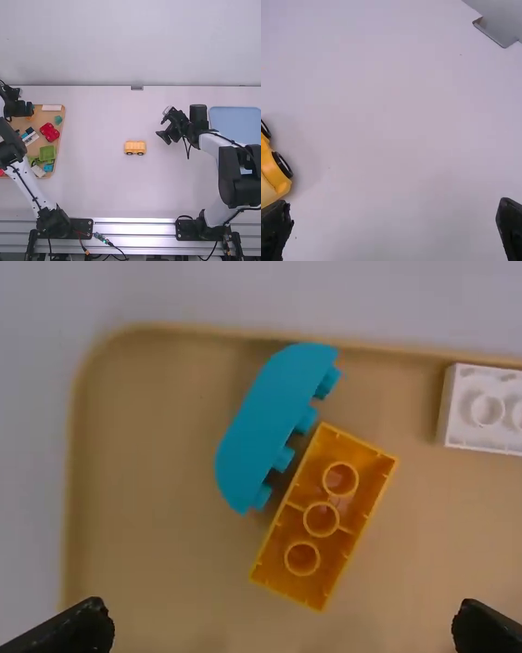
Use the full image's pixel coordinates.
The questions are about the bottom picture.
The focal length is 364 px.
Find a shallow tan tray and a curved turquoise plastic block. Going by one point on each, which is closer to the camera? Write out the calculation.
Shallow tan tray: at (160, 503), depth ≈ 15.8 cm
Curved turquoise plastic block: at (266, 428), depth ≈ 12.4 cm
Comparison: 12.4 < 15.8
Closer: curved turquoise plastic block
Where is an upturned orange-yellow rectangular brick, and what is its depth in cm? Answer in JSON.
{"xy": [322, 520], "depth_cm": 13.8}
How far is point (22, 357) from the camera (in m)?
0.153
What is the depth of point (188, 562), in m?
0.161
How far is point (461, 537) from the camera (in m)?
0.157
